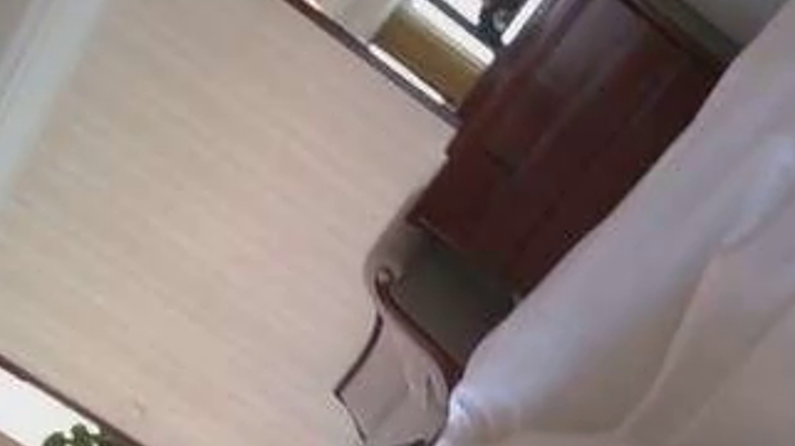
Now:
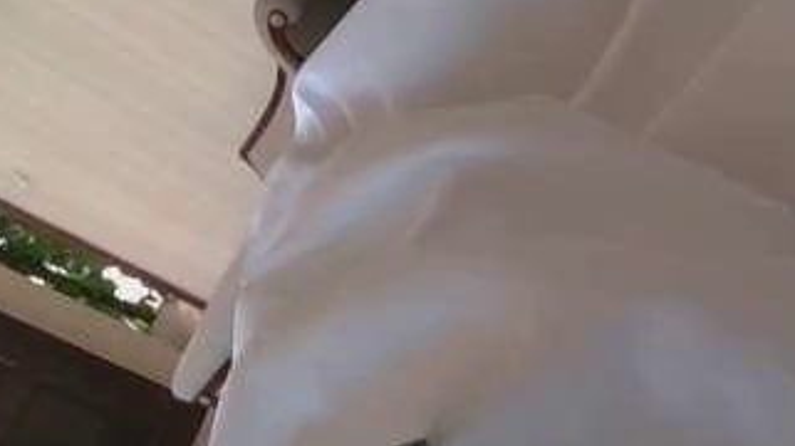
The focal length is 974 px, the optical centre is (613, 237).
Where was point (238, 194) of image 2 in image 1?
[328, 429]
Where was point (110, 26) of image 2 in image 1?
[233, 273]
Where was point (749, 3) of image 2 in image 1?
[731, 374]
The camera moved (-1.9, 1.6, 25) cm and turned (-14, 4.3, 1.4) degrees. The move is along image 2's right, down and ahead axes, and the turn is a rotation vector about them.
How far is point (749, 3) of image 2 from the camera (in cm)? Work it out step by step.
In image 1: (731, 374)
Lens distortion: small
Corrected for the turn = (731, 374) rotated by (14, -4.3, -1.4) degrees = (657, 133)
Disparity in y = 133 − 3 = 130 px
Pixels from centre = 133 − 237 = -104 px
Depth = (focal length × move down − pixels from centre × move ahead) ÷ disparity = (974 × 1.6 − (-104) × 25) ÷ 130 = (1558.4 − (-2600)) ÷ 130 = 4158.4 ÷ 130 = 32.0 cm
